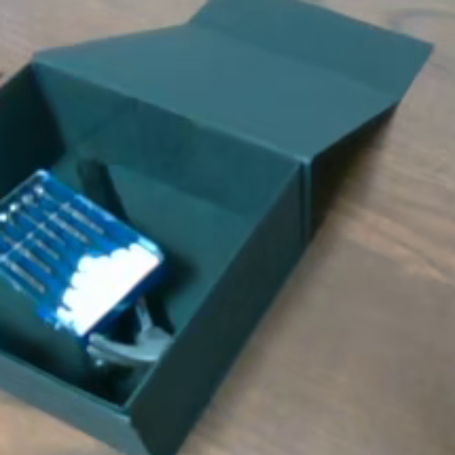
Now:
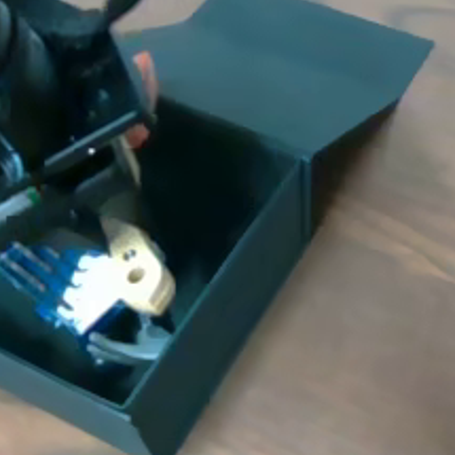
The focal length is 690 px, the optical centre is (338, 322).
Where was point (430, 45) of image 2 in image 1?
[429, 48]
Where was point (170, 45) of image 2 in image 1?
[168, 47]
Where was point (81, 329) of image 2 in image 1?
[81, 330]
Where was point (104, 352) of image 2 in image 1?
[104, 353]
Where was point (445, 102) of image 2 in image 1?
[444, 105]
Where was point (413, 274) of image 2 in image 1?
[412, 276]
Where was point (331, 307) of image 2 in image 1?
[330, 309]
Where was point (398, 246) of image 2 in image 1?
[397, 248]
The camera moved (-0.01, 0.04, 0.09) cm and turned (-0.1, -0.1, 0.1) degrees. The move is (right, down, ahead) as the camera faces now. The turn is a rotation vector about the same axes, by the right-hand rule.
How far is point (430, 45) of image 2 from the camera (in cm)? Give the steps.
In image 1: (429, 48)
Lens distortion: small
Corrected for the turn = (429, 48) rotated by (0.1, 0.1, -0.1) degrees = (430, 46)
Parallax in y = 46 - 45 = 1 px, too small to triangulate
Estimated depth ≈ 58.1 cm
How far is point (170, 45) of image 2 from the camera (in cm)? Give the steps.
In image 1: (168, 47)
Lens distortion: small
Corrected for the turn = (168, 47) rotated by (0.1, 0.1, -0.1) degrees = (169, 46)
Parallax in x = 169 - 170 = -1 px, too small to triangulate
Estimated depth ≈ 52.0 cm
